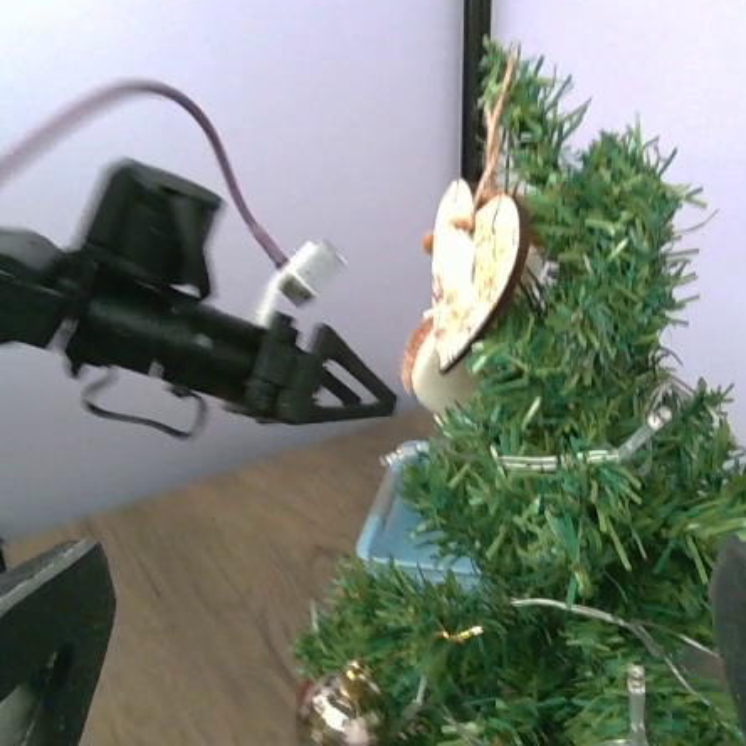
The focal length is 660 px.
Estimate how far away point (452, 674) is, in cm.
24.1
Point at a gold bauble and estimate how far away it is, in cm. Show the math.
Location: (341, 708)
Edge pixels: (299, 703), (383, 703)
Span in pixels = 383 - 299 = 84 px
Physical span ≈ 3.4 cm
Distance = focal length · physical span / span in pixels = 660 · 3.4 / 84 = 26.7 cm
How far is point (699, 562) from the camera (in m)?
0.221
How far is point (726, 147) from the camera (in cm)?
70.5
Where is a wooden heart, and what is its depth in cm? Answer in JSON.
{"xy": [479, 241], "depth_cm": 25.5}
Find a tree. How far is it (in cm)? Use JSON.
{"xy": [607, 535], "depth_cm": 21.3}
